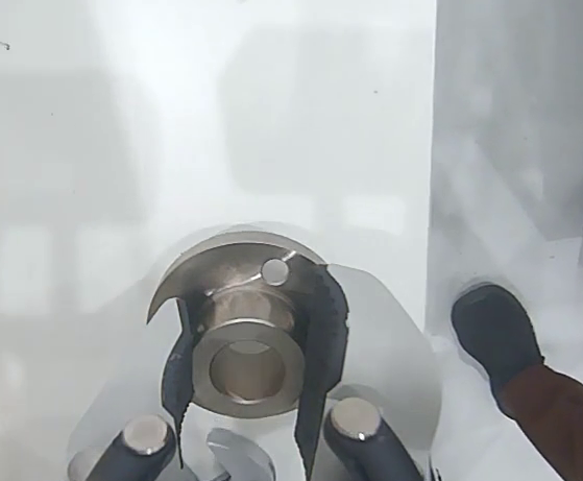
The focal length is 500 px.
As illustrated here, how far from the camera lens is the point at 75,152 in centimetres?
13.6

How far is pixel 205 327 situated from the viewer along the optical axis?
120 millimetres

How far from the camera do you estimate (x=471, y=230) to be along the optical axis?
2.490 ft

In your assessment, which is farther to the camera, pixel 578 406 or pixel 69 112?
pixel 578 406

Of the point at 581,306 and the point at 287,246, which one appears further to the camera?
the point at 581,306

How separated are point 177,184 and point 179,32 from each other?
0.037 m

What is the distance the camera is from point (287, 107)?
0.441ft

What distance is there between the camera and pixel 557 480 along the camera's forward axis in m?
0.884

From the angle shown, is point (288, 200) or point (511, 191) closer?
point (288, 200)

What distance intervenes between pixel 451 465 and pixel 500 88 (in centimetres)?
62.0

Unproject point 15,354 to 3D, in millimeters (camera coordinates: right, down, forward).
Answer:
(-90, 36, 152)

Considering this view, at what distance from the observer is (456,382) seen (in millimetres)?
825

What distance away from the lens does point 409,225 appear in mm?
143

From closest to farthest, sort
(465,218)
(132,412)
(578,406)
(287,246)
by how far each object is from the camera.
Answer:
(132,412), (287,246), (578,406), (465,218)

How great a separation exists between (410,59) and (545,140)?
2.258ft

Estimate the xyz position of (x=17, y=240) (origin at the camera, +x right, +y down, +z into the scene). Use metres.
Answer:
(-0.080, 0.000, 0.142)

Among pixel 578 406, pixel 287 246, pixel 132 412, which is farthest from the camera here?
pixel 578 406

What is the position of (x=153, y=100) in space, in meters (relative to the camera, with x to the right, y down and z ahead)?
(-0.036, -0.036, 0.133)

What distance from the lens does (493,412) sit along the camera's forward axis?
84.2 cm

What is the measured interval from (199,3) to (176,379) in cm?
9.0

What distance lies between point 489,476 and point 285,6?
37.51 inches

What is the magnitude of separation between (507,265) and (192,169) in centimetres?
73.1

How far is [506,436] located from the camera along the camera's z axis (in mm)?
854
